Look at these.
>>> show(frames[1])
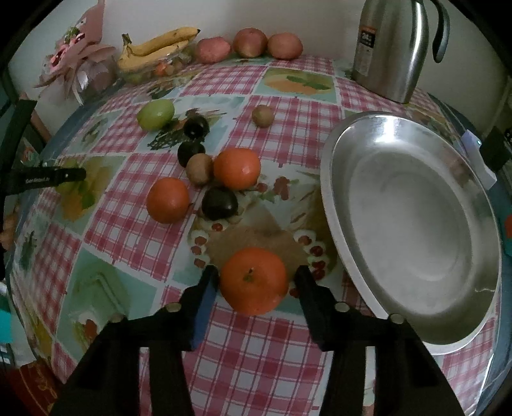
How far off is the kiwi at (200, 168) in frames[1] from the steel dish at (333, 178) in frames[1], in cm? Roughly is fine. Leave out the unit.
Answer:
10
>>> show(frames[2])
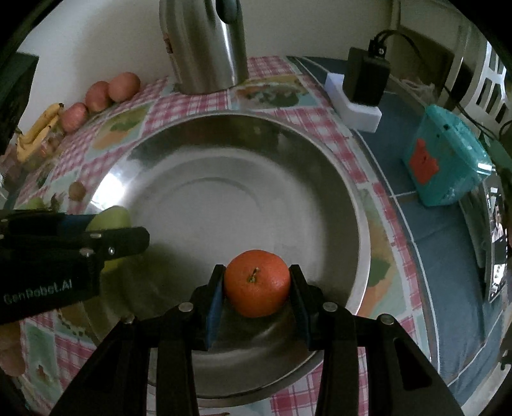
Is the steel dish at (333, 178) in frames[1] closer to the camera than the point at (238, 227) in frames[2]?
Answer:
Yes
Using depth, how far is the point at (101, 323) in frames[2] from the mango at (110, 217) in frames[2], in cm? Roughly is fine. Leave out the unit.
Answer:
8
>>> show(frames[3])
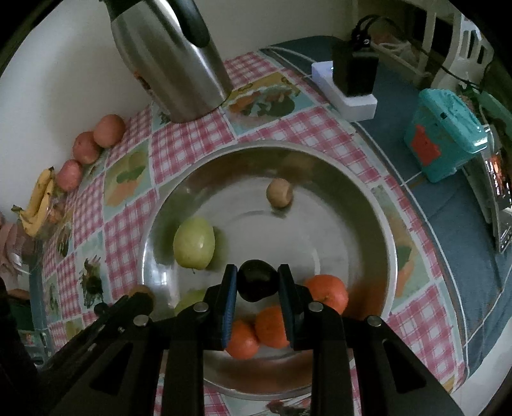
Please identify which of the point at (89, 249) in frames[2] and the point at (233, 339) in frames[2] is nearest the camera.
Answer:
point at (89, 249) in frames[2]
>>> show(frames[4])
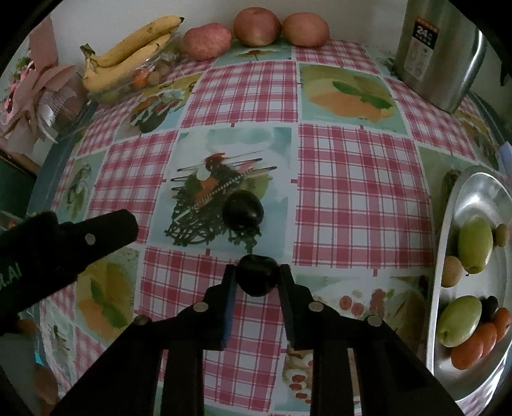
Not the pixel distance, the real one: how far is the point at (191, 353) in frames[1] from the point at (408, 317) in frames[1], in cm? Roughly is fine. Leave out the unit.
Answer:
16
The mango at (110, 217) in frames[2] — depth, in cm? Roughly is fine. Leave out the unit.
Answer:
11
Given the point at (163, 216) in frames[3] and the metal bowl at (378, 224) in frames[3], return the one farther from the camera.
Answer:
point at (163, 216) in frames[3]
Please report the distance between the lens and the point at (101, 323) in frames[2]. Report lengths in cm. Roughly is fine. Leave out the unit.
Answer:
10
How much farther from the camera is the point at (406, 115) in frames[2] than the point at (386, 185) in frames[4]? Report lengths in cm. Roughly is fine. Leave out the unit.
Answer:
9
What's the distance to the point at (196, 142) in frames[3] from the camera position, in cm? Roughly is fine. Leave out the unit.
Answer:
24
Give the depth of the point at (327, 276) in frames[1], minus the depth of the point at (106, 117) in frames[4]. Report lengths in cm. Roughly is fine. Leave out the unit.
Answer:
-12
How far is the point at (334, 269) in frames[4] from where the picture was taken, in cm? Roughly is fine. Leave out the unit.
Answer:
12
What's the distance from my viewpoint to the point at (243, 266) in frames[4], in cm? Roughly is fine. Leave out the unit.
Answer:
11
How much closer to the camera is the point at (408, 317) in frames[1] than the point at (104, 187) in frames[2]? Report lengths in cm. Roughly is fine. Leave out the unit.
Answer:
5
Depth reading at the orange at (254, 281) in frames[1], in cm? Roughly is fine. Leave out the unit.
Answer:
10
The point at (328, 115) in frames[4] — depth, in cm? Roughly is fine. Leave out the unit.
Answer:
16
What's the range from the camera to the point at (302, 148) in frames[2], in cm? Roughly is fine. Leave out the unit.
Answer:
15
